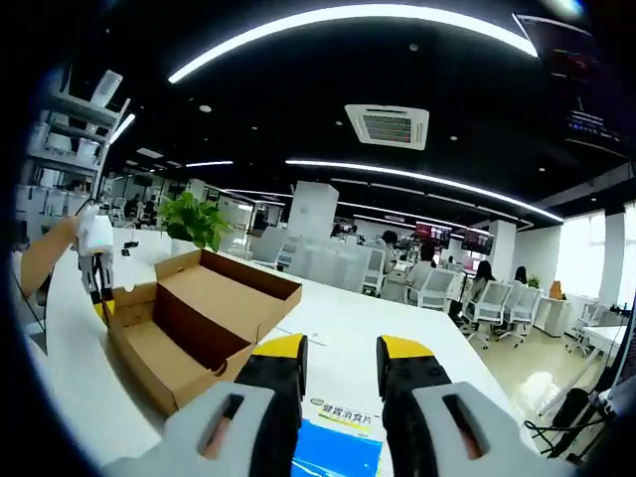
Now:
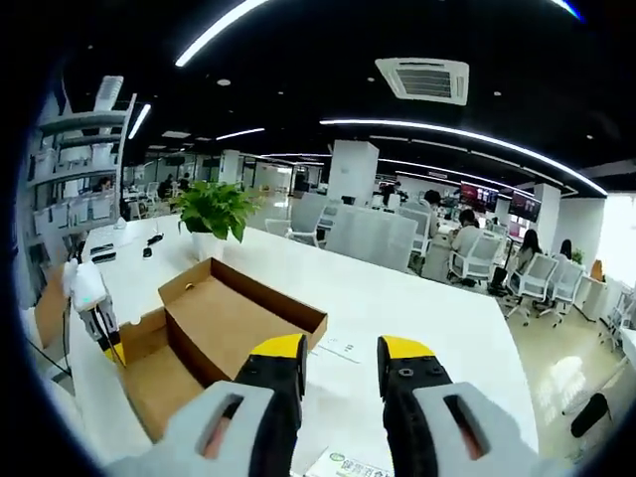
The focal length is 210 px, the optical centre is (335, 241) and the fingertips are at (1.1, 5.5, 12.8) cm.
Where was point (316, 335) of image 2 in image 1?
[289, 302]
